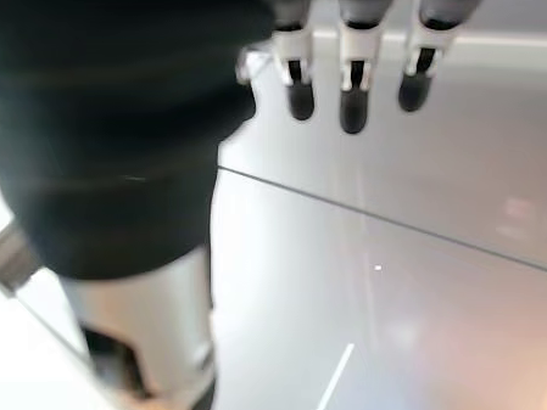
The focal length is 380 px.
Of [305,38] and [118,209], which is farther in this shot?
[305,38]

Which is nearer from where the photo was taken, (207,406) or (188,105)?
(188,105)

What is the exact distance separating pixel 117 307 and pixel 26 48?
48 millimetres

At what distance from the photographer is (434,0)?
0.392 ft

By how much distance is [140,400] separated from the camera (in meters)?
0.093

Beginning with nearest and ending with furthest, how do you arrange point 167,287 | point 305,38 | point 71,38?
point 71,38 → point 167,287 → point 305,38

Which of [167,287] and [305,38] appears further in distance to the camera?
[305,38]

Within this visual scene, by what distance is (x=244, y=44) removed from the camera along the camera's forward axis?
2.47 inches

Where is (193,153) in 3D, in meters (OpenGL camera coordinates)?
(-0.013, 0.009, -0.066)

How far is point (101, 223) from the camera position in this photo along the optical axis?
68 mm

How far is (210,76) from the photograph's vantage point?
0.062m

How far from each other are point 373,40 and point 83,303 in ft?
0.447

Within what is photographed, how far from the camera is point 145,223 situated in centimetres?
7.0

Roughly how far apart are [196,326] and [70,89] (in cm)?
5.6

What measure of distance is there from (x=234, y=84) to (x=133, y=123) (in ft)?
0.059

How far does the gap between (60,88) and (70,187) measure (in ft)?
0.051

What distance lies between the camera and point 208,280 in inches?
3.47

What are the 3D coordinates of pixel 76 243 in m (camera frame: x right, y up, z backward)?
(-0.034, -0.007, -0.070)

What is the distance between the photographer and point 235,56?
64mm

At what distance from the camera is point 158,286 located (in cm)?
7.8

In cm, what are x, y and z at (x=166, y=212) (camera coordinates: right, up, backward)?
(-1.9, -0.1, -7.0)

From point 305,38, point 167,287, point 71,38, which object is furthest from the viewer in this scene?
point 305,38
